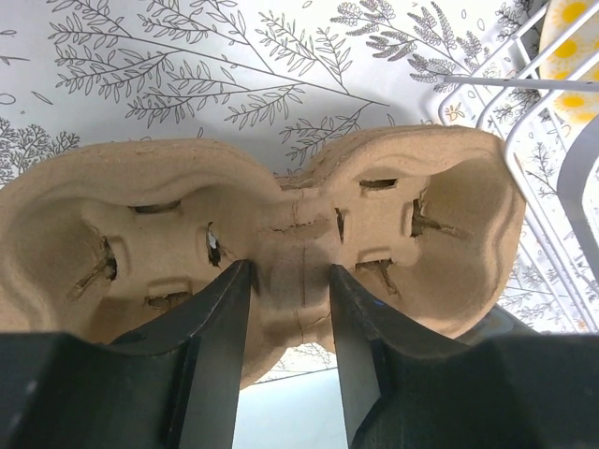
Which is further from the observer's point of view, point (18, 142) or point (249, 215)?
point (18, 142)

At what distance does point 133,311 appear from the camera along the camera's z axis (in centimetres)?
17.4

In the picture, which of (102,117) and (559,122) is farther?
(559,122)

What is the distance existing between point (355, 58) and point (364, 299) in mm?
142

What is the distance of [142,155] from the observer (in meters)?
0.121

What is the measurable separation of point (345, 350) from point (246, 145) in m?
0.132

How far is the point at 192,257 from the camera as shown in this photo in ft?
0.568

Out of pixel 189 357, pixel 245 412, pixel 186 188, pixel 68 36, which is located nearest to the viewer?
pixel 189 357

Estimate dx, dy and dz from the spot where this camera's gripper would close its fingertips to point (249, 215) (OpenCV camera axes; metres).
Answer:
(-0.015, -0.023, -0.005)

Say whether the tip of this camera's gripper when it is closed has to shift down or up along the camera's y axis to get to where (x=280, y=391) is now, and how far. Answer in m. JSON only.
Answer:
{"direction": "down", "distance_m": 0.119}

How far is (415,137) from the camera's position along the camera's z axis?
0.468 ft

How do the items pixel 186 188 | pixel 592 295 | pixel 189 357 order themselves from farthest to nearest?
pixel 592 295
pixel 186 188
pixel 189 357

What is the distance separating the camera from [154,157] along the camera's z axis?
12.2 cm

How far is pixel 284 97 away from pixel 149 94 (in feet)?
0.221

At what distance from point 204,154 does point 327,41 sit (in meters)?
0.103

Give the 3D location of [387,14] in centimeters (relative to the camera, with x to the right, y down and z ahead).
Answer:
(4.8, -10.9, 18.5)

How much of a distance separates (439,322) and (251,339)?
0.096m

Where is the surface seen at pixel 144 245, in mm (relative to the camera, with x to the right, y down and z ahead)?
(-67, 8, 165)

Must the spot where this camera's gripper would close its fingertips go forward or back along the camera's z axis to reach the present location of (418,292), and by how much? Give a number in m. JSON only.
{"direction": "forward", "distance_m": 0.048}

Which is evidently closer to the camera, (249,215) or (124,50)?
(249,215)

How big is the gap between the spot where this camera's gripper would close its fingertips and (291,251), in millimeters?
12

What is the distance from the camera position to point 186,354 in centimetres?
6.4

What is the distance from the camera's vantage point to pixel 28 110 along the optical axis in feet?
0.546

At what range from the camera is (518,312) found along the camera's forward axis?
0.337m

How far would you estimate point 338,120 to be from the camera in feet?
0.673

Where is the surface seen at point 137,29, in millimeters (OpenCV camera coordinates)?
(-69, -88, 162)

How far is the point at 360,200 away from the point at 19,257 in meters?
0.144
